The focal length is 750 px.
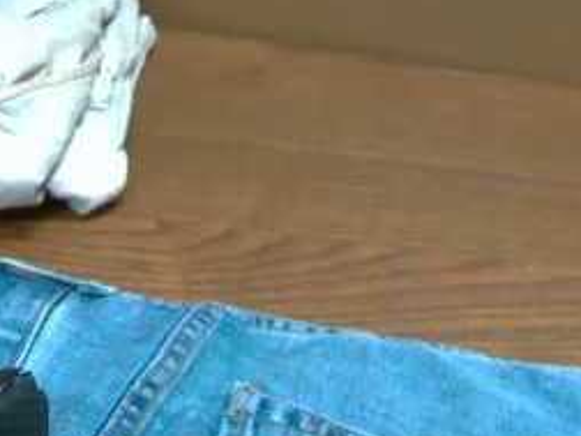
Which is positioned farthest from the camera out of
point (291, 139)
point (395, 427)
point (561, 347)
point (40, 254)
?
point (291, 139)

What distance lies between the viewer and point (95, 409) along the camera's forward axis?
295 mm

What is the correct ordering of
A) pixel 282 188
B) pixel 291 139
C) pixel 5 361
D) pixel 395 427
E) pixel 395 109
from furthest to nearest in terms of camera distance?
pixel 395 109
pixel 291 139
pixel 282 188
pixel 5 361
pixel 395 427

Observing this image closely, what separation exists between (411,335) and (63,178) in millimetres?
189

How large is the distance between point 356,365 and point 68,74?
0.785 ft

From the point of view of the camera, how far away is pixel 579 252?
16.09 inches

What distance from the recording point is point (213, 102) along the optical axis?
0.518 meters

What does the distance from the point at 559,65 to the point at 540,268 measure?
0.267 meters

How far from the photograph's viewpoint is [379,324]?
0.355m

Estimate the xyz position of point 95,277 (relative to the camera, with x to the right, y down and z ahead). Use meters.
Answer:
(-0.088, 0.027, 0.369)

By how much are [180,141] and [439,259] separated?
0.588 ft

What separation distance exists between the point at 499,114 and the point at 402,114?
77 mm

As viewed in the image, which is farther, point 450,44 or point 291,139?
point 450,44

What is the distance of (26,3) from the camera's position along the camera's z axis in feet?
1.730

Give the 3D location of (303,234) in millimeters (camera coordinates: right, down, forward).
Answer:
(8, 8, 406)

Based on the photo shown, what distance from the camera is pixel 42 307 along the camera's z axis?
1.114 feet

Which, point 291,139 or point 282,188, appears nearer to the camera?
point 282,188

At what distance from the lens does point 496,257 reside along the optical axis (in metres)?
0.402

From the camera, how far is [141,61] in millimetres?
545

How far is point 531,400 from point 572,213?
17.3 cm

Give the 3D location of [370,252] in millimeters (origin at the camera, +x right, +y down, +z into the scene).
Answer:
(43, 18, 399)

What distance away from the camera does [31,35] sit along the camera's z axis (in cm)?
46.1

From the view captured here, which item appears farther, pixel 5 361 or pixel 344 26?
pixel 344 26
